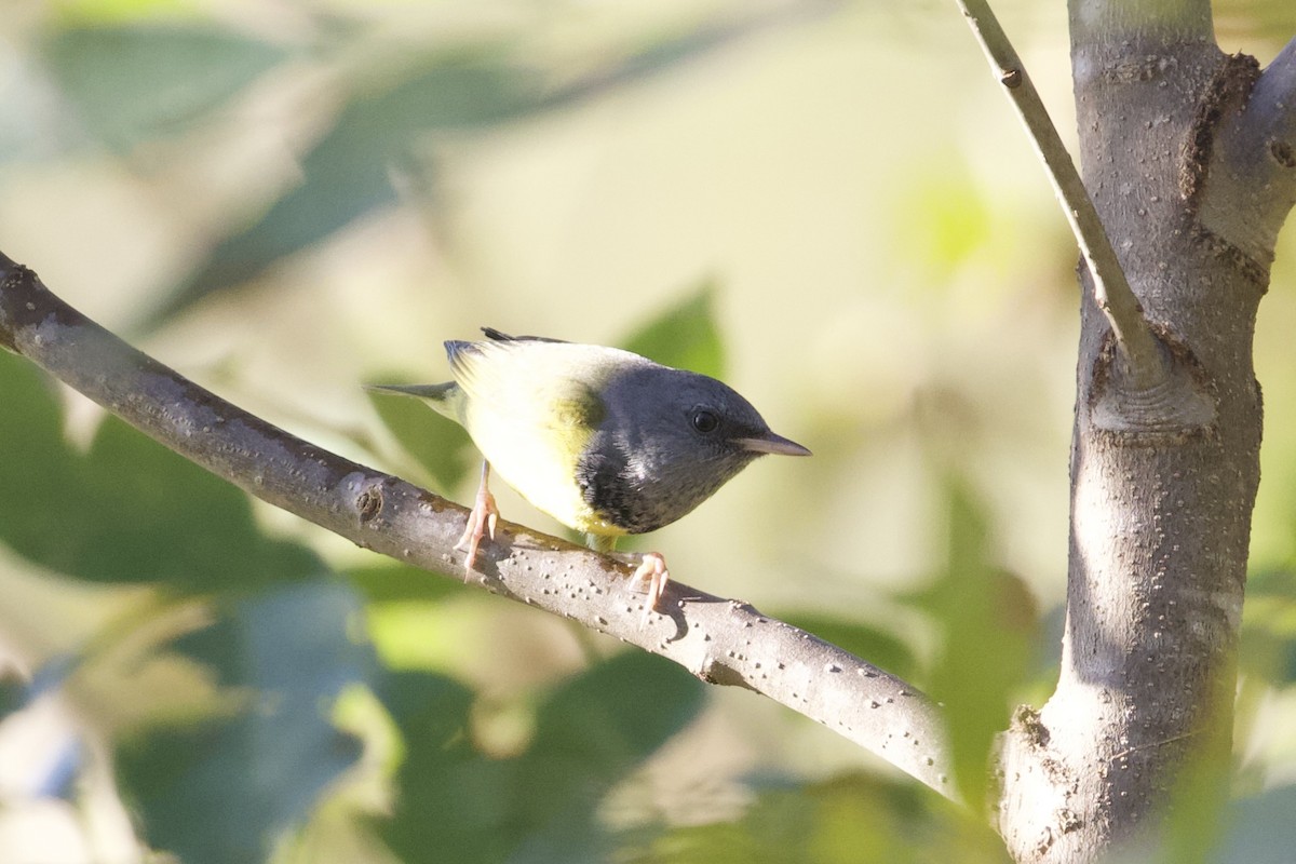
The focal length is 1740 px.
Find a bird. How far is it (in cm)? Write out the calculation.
Location: (592, 440)
Opposite edges: (370, 389), (806, 455)
Span in the image = √((806 - 370)² + (455 - 389)²) = 441 px
True span ≈ 10.5 cm
Distance = focal length · true span / span in the image = 1740 · 10.5 / 441 = 41.4 cm
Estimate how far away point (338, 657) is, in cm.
33.9
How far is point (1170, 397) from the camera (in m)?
0.267
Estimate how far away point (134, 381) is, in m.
0.349
